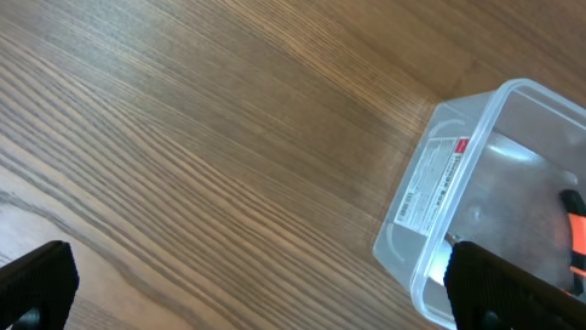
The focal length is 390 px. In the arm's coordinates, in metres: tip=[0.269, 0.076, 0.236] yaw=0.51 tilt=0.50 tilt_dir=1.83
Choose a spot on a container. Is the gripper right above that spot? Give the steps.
Container: at (515, 146)
Spot straight below the gripper: (223, 167)
Error right in the picture ≈ 0.282 m
Error up in the picture ≈ 0.021 m
Picture right, in the arm's axes = (cos(yaw), sin(yaw)) = (cos(0.51), sin(0.51)) = (0.873, 0.488)
Picture up, in the arm's axes = (-sin(yaw), cos(yaw)) = (-0.488, 0.873)
Move = error right × picture right + error up × picture up = 0.282 × (0.873, 0.488) + 0.021 × (-0.488, 0.873) = (0.236, 0.156) m
New position = tip + move = (0.269, 0.076) + (0.236, 0.156) = (0.505, 0.232) m
Length of the move = √(0.236² + 0.156²) = 0.283 m
Lined up (within 0.02 m)? 0.283 ≥ 0.02, so no
